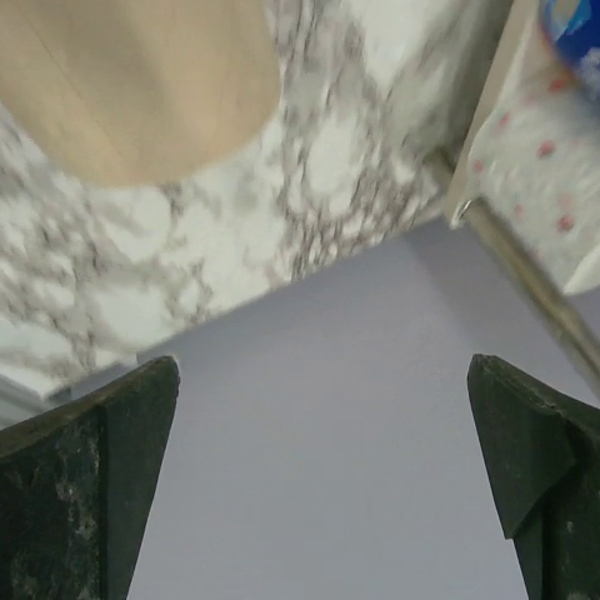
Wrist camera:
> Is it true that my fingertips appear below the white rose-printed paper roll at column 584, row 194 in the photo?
Yep
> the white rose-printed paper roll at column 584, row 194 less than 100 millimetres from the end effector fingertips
Nope
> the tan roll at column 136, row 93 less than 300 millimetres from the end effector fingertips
Yep
